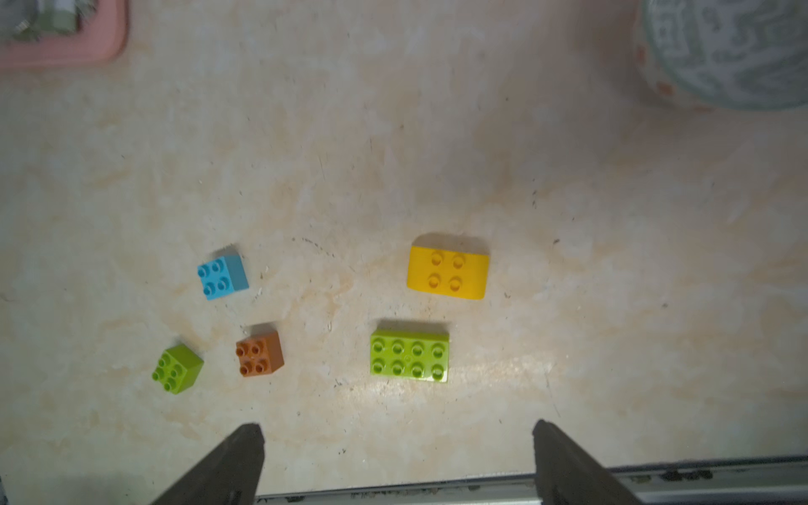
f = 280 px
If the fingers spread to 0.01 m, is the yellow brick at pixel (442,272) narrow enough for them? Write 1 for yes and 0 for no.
0

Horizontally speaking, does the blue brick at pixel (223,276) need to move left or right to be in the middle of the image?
Right

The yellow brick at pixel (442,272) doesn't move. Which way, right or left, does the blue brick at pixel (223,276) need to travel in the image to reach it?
Right

